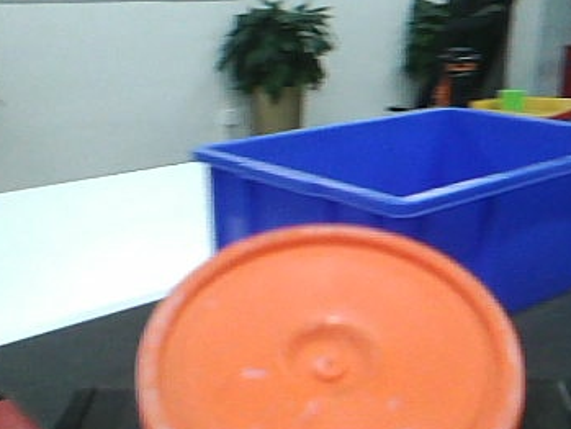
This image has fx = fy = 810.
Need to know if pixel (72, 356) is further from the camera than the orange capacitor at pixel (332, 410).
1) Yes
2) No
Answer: 1) Yes
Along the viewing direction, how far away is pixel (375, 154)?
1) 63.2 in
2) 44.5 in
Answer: 2) 44.5 in
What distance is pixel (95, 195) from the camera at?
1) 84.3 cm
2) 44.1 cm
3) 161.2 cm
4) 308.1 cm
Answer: 3) 161.2 cm
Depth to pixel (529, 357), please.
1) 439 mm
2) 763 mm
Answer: 2) 763 mm
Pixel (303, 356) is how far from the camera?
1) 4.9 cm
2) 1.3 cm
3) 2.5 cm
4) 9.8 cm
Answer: 4) 9.8 cm
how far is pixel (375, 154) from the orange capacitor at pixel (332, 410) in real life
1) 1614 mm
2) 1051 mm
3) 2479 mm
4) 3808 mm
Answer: 2) 1051 mm
